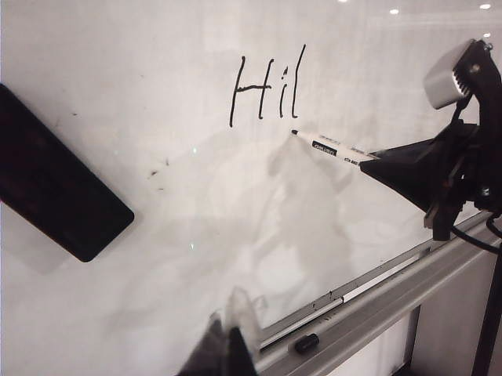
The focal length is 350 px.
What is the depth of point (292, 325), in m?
0.474
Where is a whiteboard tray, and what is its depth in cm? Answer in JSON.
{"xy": [392, 294], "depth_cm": 59.4}
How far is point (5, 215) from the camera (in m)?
0.234
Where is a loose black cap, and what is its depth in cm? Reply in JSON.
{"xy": [306, 341], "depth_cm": 47.5}
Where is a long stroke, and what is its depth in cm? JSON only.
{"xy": [296, 84], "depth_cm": 37.0}
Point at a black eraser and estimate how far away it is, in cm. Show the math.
Location: (59, 176)
Edges: (11, 207), (68, 150)
Span in the image = √((68 - 11)² + (207 - 150)²) = 81 px
Real span ≈ 4.8 cm
Distance = focal length × real span / span in the image = 350 × 4.8 / 81 = 20.7 cm
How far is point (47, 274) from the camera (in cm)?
26.1
